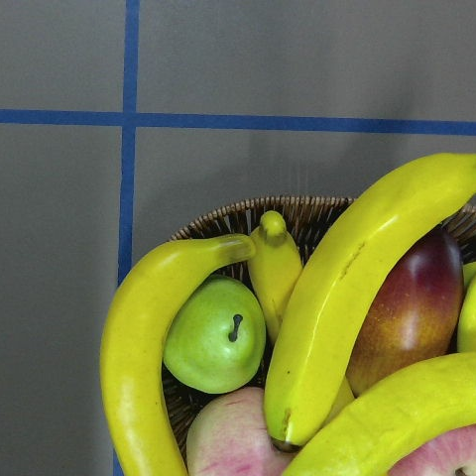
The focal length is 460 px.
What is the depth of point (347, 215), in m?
0.279
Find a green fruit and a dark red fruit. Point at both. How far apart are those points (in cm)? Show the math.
Green fruit: at (212, 332), depth ≈ 27.0 cm
Dark red fruit: at (410, 307), depth ≈ 27.6 cm
Offset in the image plane ≈ 12.0 cm
Depth offset = 27.6 - 27.0 = 0.6 cm
Distance = √(offset in the image plane² + depth offset²) = √(12.0² + 0.6²) = 12.0 cm
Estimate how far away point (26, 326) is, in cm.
35.1
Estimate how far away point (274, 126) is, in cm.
33.8
